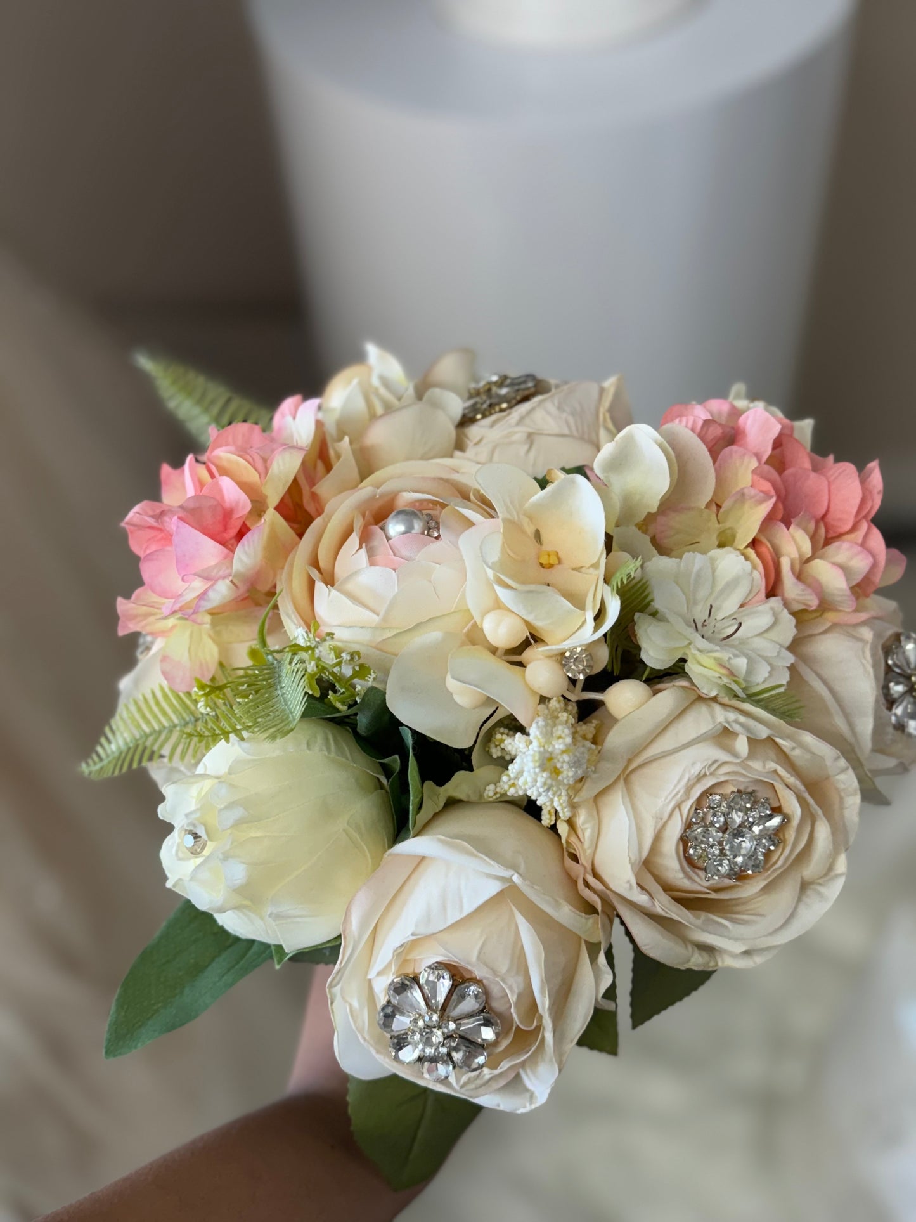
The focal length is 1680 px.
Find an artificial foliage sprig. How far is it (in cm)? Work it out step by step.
Location: (231, 706)
Edges: (82, 765), (361, 663)
Apparent size = sqrt((361 - 82)^2 + (765 - 663)^2) = 297 px
True size: about 9.2 cm
Depth = focal length * true size / apparent size = 1680 * 9.2 / 297 = 52.0 cm
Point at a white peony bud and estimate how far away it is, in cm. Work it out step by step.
Location: (279, 834)
Edges: (174, 890), (381, 772)
Apparent size = sqrt((381 - 174)^2 + (890 - 772)^2) = 238 px
True size: about 7.1 cm
Depth = focal length * true size / apparent size = 1680 * 7.1 / 238 = 50.1 cm
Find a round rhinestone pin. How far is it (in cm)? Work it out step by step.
Location: (438, 1021)
Edges: (387, 990), (486, 1054)
Apparent size = sqrt((486 - 387)^2 + (1054 - 990)^2) = 118 px
True size: about 3.4 cm
Depth = focal length * true size / apparent size = 1680 * 3.4 / 118 = 48.4 cm
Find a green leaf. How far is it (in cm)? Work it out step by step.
Location: (179, 978)
Edges: (105, 1041), (231, 934)
Apparent size = sqrt((231 - 105)^2 + (1041 - 934)^2) = 165 px
True size: about 5.4 cm
Depth = focal length * true size / apparent size = 1680 * 5.4 / 165 = 55.0 cm
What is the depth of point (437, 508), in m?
0.531
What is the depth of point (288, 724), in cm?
50.6
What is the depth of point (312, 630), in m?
0.523
